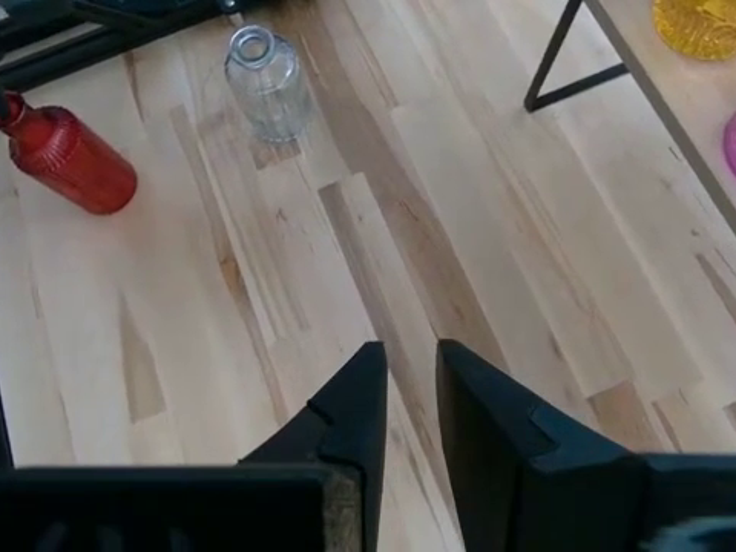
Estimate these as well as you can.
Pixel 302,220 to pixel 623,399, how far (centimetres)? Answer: 29.9 centimeters
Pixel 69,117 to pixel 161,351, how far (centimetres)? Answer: 19.8 centimeters
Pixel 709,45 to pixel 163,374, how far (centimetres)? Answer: 44.2 centimeters
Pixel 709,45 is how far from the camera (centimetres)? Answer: 27.9 centimeters
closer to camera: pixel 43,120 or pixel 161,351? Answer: pixel 43,120
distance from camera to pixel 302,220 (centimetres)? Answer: 43.9 centimeters
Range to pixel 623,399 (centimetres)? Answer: 38.4 centimeters
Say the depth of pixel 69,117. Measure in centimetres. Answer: 37.4 centimeters
